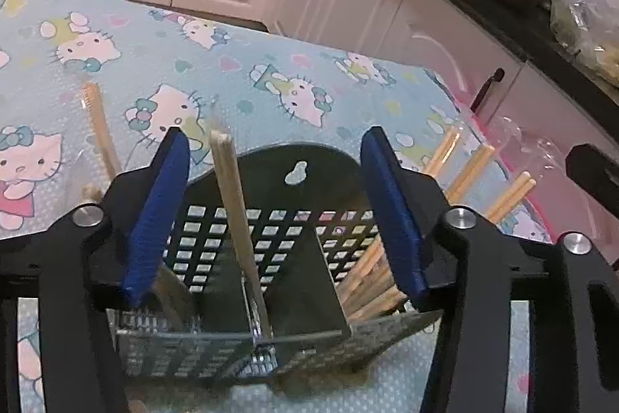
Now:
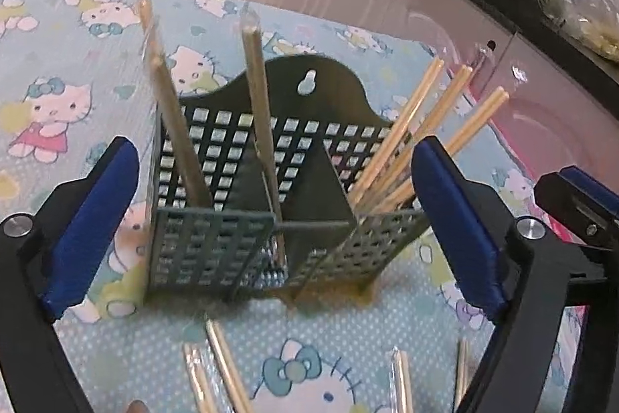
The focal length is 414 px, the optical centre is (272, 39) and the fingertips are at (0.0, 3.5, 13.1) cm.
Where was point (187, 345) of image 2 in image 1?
out of view
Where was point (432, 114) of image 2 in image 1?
[461, 177]
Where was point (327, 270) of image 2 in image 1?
[318, 360]
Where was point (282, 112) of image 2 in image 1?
[267, 204]
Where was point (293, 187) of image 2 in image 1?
[280, 271]
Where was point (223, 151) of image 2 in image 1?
[198, 242]
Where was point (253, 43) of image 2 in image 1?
[221, 149]
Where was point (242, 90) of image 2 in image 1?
[214, 191]
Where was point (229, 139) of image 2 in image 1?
[204, 231]
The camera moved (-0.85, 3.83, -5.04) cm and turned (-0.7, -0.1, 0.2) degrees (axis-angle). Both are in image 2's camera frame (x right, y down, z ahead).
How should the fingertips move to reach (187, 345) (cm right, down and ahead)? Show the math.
Same point in image 1: out of view, so can't triangulate
Estimated depth: about 20.4 cm
Right of the camera: about -5.4 cm
Down from the camera: about 19.3 cm
From the fingertips = (right, down, depth) - fingertips = (-5.4, 19.3, 20.4) - (0.0, 3.5, 13.1) = (-5.4, 15.8, 7.3) cm
Is that point where the fingertips would close? no
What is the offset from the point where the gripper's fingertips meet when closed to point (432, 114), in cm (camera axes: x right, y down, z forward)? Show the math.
Same point in image 1: (461, 177)
Lens distortion: too large to triangulate
Estimated depth: about 26.1 cm
Right of the camera: about 10.8 cm
Down from the camera: about 5.0 cm
From the fingertips = (right, down, depth) - fingertips = (10.8, 5.0, 26.1) - (0.0, 3.5, 13.1) = (10.8, 1.5, 13.0) cm
Is that point where the fingertips would close? no
